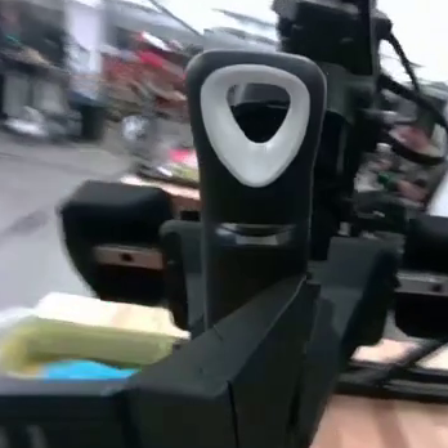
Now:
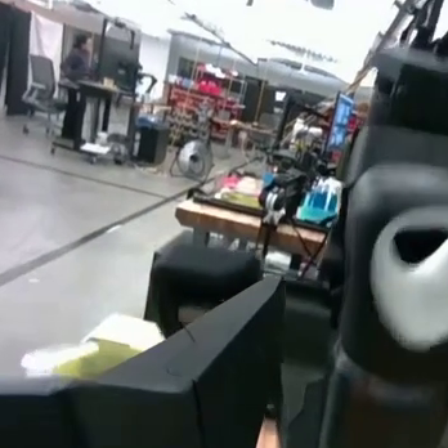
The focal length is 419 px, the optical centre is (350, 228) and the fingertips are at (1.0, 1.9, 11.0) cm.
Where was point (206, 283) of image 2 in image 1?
[118, 216]
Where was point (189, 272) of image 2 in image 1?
[99, 207]
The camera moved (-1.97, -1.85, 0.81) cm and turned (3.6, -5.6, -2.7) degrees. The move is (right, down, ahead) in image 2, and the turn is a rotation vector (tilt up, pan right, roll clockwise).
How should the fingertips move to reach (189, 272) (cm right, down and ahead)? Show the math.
Match in image 1: (99, 207)
Lens distortion: small
Corrected for the turn = (99, 207) rotated by (-3.6, 5.6, 2.7) degrees = (153, 224)
Parallax in y = 224 - 272 = -48 px
Pixels from centre = 224 - 228 = -4 px
Depth = (focal length * move down - pixels from centre * move ahead) / parallax = (419 * (-1.85) - (-4) * 0.81) / (-48) = (-775.15 - (-3.24)) / (-48) = -771.91 / (-48) = 16.1 cm
Right of the camera = (x - centre x) * depth / focal length = (189 - 350) * 16.1 / 419 = -6.2 cm
Down from the camera = (y - centre y) * depth / focal length = (272 - 228) * 16.1 / 419 = 1.7 cm
From the fingertips = (right, down, depth) - fingertips = (-6.2, 1.7, 16.1) - (1.0, 1.9, 11.0) = (-7.2, -0.2, 5.1) cm
If I closed now, would that point be between the fingertips? no
